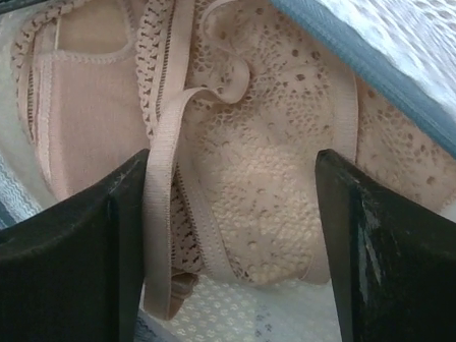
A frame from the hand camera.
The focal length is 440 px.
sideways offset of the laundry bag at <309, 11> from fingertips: Right: 15 mm.
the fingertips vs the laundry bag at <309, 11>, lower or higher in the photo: Lower.
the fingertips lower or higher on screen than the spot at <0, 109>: Lower.
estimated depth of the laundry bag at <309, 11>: 88 mm.
